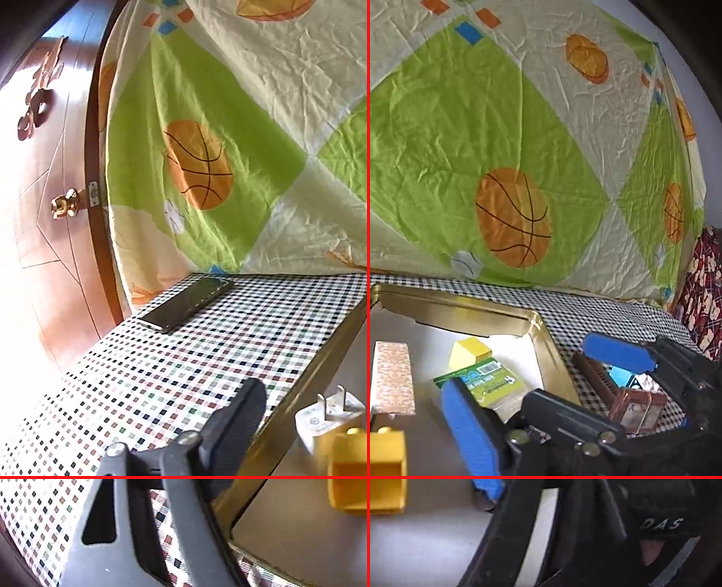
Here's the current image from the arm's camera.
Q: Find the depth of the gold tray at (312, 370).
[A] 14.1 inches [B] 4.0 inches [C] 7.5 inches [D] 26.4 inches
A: [C]
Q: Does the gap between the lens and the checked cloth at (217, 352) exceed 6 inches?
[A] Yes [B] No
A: [A]
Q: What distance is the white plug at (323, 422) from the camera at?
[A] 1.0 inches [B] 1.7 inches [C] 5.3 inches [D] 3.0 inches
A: [C]
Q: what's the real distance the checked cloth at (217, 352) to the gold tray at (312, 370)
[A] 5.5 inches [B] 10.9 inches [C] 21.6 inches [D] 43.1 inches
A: [A]
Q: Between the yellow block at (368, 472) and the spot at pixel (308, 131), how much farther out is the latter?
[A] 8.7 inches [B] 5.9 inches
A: [A]
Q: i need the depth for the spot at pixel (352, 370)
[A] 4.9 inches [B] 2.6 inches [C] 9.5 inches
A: [C]
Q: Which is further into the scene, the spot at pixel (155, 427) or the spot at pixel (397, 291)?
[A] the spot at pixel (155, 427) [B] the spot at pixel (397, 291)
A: [B]
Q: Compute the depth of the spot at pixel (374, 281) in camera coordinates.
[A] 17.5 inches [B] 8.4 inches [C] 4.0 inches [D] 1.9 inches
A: [A]
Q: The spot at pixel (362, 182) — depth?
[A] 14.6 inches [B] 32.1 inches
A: [A]
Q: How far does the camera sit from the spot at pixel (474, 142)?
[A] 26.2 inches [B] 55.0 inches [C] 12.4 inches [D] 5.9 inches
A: [C]
